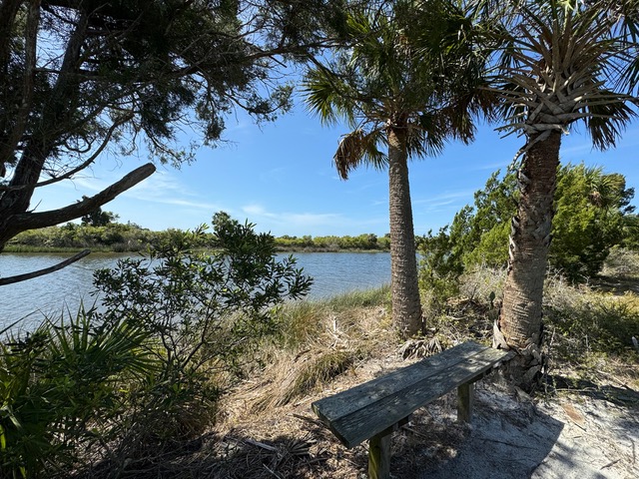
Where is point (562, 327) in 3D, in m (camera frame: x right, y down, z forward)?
(3.79, 1.38, 4.30)

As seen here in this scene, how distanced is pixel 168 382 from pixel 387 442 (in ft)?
4.84

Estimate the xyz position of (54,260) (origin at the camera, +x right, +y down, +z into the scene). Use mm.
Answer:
(-10382, 841, 10828)

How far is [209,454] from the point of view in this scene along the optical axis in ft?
6.83

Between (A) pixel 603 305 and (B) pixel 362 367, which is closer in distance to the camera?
(B) pixel 362 367

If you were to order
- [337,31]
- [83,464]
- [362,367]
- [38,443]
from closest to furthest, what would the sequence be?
[38,443] → [83,464] → [337,31] → [362,367]

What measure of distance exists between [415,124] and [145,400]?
459 centimetres

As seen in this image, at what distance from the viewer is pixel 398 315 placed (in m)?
4.30

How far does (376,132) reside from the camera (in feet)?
15.6

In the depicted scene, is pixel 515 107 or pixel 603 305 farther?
pixel 603 305

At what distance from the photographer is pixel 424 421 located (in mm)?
2451

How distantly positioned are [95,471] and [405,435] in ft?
7.52

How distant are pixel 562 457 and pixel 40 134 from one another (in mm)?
4158

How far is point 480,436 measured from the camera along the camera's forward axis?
2309mm

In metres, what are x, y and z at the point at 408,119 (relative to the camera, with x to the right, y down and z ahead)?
(1.40, -1.88, 4.32)

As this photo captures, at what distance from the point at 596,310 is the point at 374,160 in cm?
481

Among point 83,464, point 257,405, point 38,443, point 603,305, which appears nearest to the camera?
point 38,443

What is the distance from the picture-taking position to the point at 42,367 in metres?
1.37

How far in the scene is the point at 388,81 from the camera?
2.83 meters

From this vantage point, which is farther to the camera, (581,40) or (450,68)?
(450,68)

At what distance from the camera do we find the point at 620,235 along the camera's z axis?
327 inches

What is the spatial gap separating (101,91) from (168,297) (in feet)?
4.47

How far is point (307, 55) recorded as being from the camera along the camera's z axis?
2512mm
